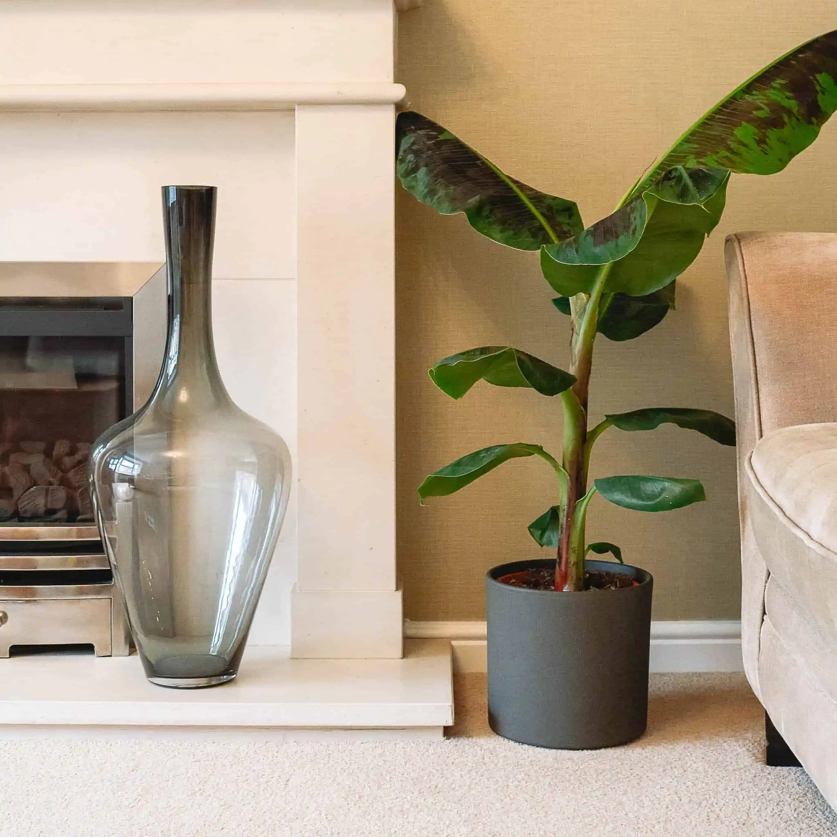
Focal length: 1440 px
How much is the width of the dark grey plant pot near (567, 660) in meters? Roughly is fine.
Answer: 0.2 meters.
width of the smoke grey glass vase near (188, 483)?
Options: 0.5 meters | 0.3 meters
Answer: 0.3 meters
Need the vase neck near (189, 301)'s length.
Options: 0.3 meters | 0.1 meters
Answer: 0.3 meters
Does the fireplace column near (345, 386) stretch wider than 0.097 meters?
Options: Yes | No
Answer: Yes
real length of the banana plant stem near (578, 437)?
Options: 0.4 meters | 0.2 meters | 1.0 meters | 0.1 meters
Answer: 0.4 meters
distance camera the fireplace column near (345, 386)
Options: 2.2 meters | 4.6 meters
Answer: 2.2 meters
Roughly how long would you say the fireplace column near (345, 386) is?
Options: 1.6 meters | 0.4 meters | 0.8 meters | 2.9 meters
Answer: 0.8 meters
